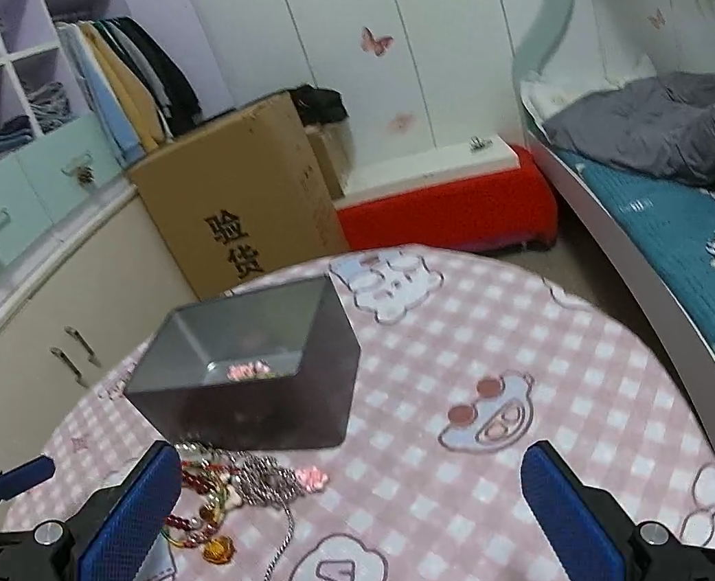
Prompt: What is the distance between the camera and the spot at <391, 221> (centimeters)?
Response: About 146.1 cm.

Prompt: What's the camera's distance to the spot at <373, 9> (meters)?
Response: About 1.343 m.

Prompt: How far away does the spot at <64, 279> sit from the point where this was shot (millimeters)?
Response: About 804 mm.

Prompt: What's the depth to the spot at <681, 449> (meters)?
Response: About 0.164 m.

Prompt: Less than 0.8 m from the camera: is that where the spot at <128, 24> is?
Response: No.

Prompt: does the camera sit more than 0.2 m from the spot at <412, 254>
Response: Yes.

